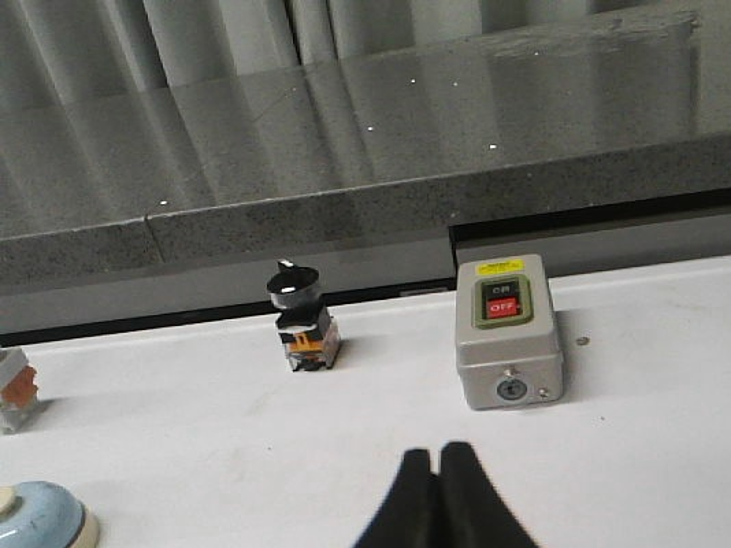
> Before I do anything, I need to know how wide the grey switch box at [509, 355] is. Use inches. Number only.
2.2
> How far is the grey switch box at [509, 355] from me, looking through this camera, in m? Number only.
0.371
